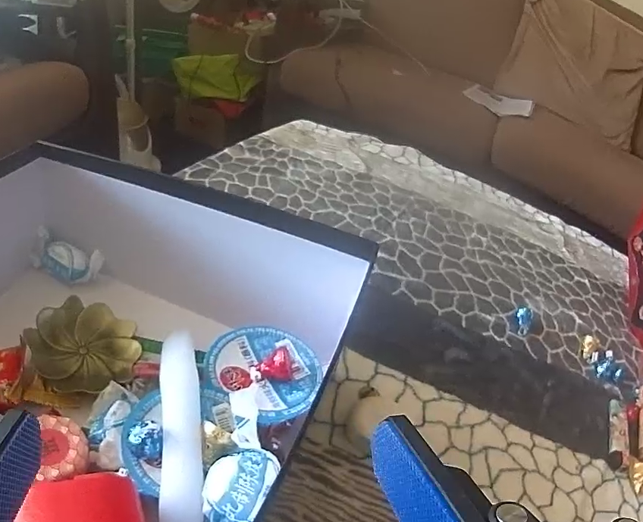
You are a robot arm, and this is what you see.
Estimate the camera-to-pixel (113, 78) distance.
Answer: The depth of pixel (113, 78) is 36.9 inches.
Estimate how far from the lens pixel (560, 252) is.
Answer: Pixel (560, 252) is at a depth of 23.9 inches.
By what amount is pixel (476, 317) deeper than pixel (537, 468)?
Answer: How much farther pixel (476, 317) is than pixel (537, 468) from the camera: 5.2 inches.
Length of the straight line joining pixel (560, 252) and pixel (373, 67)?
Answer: A string stretched from pixel (560, 252) to pixel (373, 67) would measure 32.5 inches.
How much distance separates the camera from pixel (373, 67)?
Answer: Pixel (373, 67) sits 48.2 inches from the camera.
